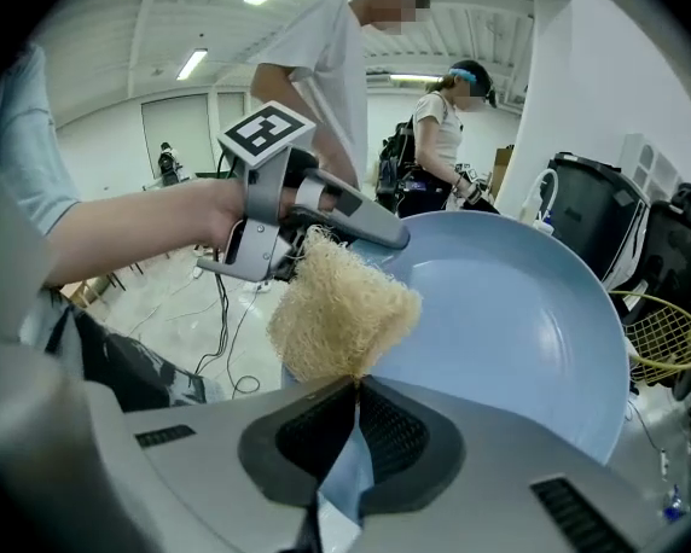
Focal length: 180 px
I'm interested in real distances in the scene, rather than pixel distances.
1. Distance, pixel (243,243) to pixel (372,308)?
0.108 m
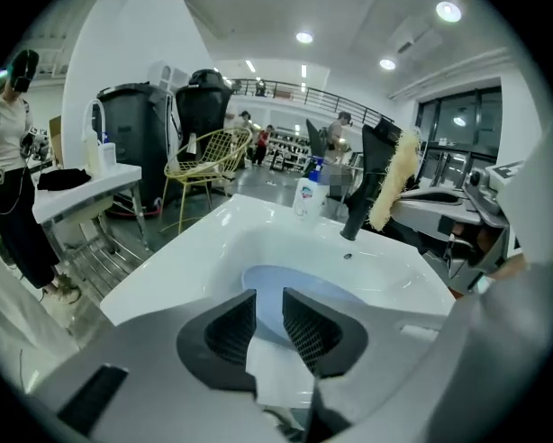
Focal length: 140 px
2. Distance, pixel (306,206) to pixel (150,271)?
0.315 m
